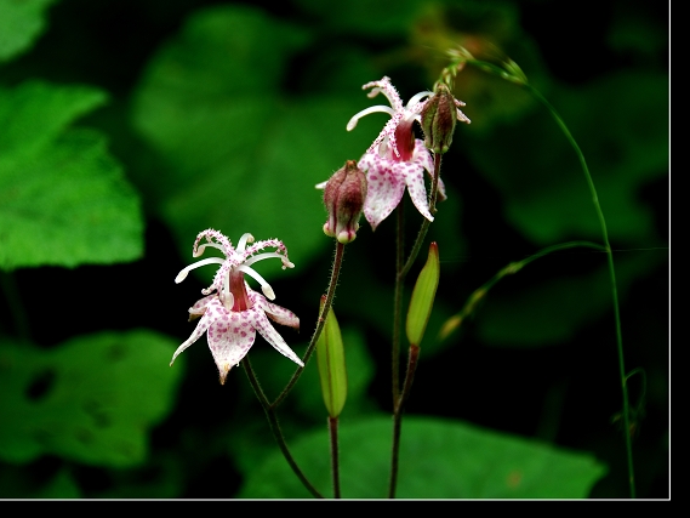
What's the depth to the thin arching stem @ (317, 324)?
1. 546 mm
2. 260 mm
-> 2
What distance separates the drooping flower @ (237, 301) from the camera?
1. 529 mm
2. 1094 mm
3. 256 mm
-> 3
Say which is more distant from the camera: the green leaf @ (428, 464) or the slender green stem @ (606, 249).
1. the slender green stem
2. the green leaf
-> 2
How far into the scene is the spot at (147, 21), counting from the camera?
1. 785 mm
2. 318 mm
3. 500 mm
4. 202 mm
-> 3
Please estimate how far the thin arching stem @ (317, 324) lies from the green leaf @ (428, 464).
1. 132 mm
2. 68 mm
-> 1
Camera distance of the spot at (33, 353)?
1. 226 mm
2. 407 mm
-> 2
Determine the distance from the green seed pod @ (331, 365) to the spot at (147, 21).
1. 259 mm
2. 150 mm
3. 447 mm
-> 1
